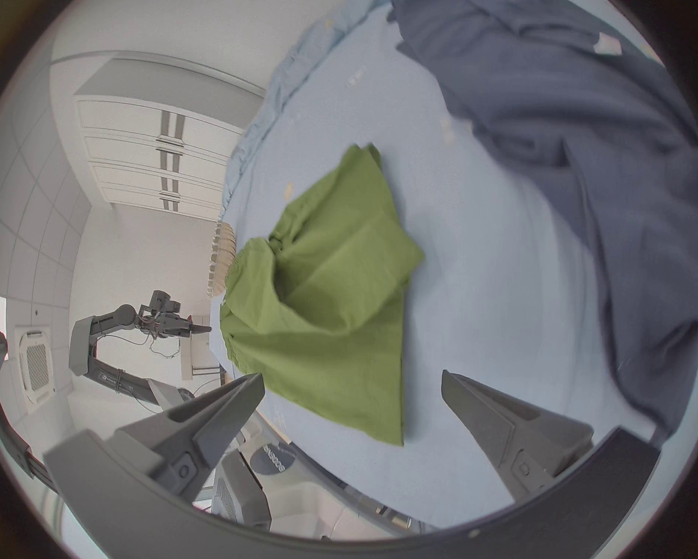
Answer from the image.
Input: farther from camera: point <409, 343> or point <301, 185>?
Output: point <301, 185>
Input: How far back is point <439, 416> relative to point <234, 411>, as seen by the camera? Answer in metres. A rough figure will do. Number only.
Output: 0.05
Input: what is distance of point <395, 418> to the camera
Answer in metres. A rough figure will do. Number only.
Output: 0.12
